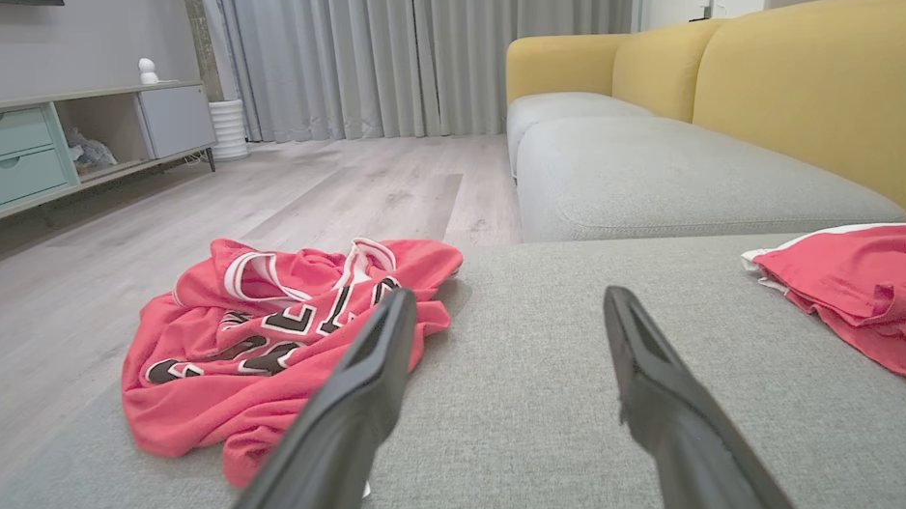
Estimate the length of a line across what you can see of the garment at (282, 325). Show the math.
True size ≈ 23.4 cm
Edges: (132, 430), (406, 240)
Size in the image = sqrt((406 - 132)^2 + (430 - 240)^2) = 333 px
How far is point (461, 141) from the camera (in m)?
3.449
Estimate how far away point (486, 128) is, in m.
3.749
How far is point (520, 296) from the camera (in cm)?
37.7
